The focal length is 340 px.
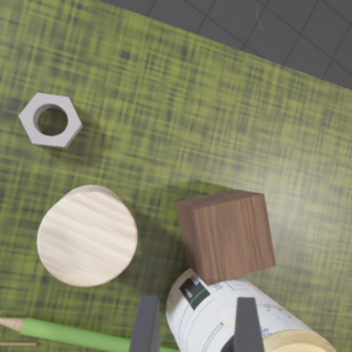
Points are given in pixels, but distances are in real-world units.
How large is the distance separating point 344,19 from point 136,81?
192mm

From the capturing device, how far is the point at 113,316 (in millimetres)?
250

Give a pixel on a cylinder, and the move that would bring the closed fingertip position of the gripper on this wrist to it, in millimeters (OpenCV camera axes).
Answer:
[87,236], offset (-52, -17, 62)

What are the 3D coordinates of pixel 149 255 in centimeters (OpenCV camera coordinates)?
(-1.9, 5.9, 25.5)

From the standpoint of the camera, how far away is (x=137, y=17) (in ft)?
0.813

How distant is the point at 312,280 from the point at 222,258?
0.393ft

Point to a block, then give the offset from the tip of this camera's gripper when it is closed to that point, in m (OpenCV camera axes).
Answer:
[226,234], offset (0.025, -0.010, 0.102)

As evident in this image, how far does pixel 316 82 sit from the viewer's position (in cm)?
28.2

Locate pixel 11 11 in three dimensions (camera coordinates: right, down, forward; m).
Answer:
(-0.107, -0.108, 0.230)

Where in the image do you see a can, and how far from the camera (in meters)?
(214, 318), 0.182 meters

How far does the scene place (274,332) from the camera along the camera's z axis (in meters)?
0.149

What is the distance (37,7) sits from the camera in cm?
23.3

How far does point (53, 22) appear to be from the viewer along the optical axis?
236mm

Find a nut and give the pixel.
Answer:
(46,104)

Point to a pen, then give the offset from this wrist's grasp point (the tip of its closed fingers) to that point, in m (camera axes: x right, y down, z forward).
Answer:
(69, 334), offset (-0.078, 0.059, 0.121)

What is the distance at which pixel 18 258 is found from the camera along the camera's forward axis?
0.771 feet

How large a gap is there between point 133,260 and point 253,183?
111 millimetres

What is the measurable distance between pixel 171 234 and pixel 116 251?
0.084m

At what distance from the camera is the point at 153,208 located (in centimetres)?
25.4
